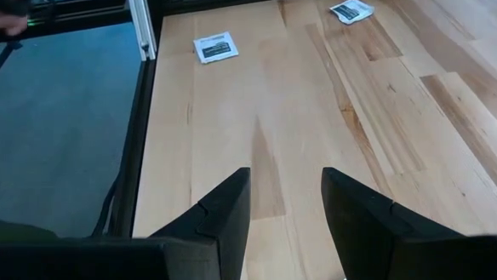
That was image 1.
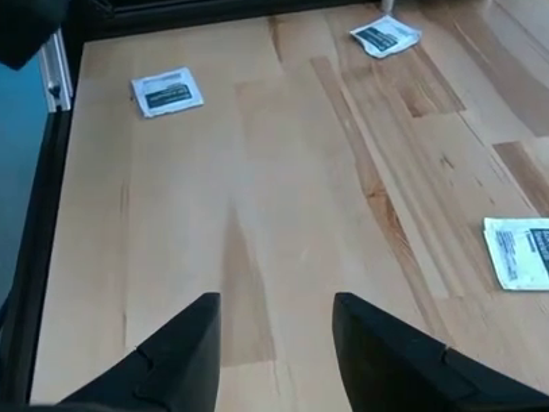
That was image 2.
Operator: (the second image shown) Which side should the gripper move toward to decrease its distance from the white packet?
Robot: right
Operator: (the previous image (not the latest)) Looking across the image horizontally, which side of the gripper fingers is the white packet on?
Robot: right
